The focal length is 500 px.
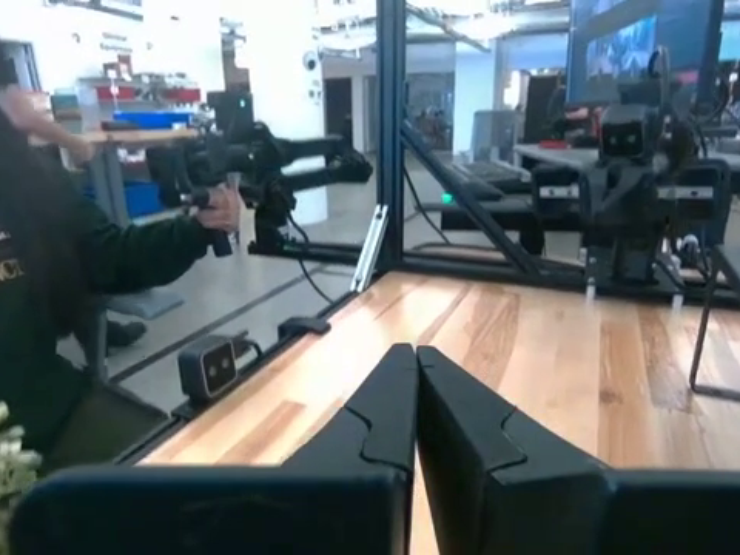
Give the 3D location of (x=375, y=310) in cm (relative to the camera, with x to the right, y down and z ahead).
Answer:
(0.7, 4.4, 66.8)

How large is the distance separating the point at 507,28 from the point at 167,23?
2990mm

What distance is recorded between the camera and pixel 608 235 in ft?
2.309

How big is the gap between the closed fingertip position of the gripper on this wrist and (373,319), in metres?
0.531

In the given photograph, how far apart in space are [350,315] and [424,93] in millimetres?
4621

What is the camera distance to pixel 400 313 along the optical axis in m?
0.655

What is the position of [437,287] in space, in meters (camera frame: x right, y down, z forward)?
(0.100, 0.015, 0.753)

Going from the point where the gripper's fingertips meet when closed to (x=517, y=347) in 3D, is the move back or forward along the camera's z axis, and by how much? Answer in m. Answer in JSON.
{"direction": "forward", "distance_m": 0.447}

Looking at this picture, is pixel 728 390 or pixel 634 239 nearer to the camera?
pixel 728 390

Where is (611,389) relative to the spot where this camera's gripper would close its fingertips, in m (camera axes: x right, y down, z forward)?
(0.218, 0.086, 0.362)

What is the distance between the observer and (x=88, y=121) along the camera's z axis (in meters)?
3.225

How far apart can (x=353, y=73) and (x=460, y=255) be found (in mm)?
4056

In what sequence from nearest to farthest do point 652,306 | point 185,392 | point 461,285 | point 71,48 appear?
point 185,392 → point 652,306 → point 461,285 → point 71,48

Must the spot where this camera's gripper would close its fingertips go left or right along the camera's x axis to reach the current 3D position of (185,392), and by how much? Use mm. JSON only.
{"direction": "left", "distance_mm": 174}

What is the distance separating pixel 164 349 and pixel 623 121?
247.4cm

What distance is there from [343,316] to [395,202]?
0.236 metres

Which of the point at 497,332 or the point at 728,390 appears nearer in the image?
the point at 728,390

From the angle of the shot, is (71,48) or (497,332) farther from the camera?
(71,48)

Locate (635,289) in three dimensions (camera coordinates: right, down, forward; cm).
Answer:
(36.2, 1.6, 68.0)

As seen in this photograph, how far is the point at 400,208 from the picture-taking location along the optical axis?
0.803 meters

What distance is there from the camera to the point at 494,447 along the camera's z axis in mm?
62

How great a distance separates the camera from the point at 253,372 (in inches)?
20.08

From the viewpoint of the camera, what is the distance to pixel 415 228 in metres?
0.874

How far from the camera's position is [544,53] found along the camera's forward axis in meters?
4.475

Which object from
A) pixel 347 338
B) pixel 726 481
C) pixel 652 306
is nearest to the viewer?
pixel 726 481

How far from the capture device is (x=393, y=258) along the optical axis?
83.1cm

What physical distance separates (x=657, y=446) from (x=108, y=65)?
491.4 centimetres
